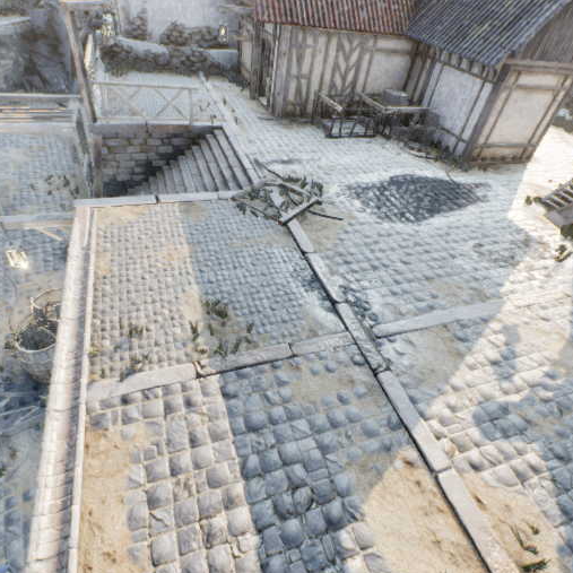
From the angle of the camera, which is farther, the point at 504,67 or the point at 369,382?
the point at 504,67

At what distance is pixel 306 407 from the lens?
16.2ft

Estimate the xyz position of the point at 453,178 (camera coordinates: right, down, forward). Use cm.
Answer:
(517, -338, 1111)

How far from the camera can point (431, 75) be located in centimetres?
1259

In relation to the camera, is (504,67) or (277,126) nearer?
(504,67)

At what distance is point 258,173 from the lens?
9545 millimetres

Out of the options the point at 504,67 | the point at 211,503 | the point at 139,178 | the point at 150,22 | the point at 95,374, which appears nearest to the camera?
the point at 211,503

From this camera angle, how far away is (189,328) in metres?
5.66

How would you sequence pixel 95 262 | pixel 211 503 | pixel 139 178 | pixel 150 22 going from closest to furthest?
pixel 211 503
pixel 95 262
pixel 139 178
pixel 150 22

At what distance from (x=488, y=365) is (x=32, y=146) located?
1935 cm

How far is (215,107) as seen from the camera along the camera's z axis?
1304cm

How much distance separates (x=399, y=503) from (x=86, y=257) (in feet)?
20.0

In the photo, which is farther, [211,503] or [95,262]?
[95,262]

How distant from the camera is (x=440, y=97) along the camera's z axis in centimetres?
1241

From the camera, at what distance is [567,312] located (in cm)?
710

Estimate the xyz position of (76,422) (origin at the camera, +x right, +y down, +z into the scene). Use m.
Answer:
(-2.49, 1.59, 4.33)

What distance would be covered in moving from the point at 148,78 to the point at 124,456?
15.4 m

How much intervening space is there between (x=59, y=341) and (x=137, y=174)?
873cm

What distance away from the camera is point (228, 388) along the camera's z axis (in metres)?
4.98

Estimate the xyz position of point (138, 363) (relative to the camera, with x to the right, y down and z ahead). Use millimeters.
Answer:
(-2074, 1061, 5082)

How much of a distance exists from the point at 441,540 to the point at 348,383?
198 cm

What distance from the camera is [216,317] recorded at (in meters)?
5.90

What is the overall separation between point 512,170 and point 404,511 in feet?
39.8
